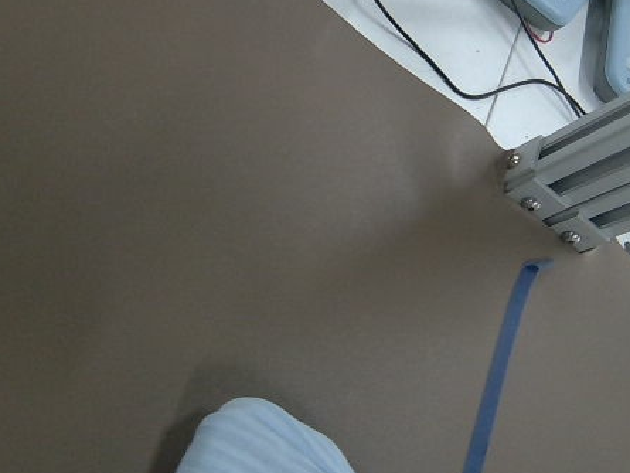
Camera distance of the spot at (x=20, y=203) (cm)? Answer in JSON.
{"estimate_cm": 23.7}
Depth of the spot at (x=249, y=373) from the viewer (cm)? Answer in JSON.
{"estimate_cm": 26.0}
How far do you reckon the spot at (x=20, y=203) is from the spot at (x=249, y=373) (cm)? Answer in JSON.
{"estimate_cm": 10.4}
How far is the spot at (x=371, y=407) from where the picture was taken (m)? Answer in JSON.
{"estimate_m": 0.281}
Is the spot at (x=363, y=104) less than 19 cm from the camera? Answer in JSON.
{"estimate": false}
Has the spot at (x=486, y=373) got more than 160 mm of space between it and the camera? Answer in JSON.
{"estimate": true}
